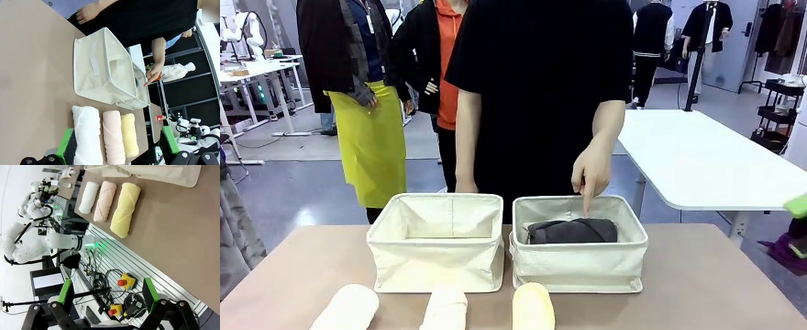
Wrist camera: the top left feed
What depth would a depth sensor at the camera report for the white towel at (86,141), in cm? Answer in JSON.
=> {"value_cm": 38.3}
Tell me the distance from the viewpoint to the point at (132,155). Give it in cm. Answer in JSON.
=> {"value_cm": 65.4}
Roughly how far is the white towel at (86,141) from the point at (2,158) in the actual scene, in cm? Answer in JSON.
=> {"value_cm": 22.4}
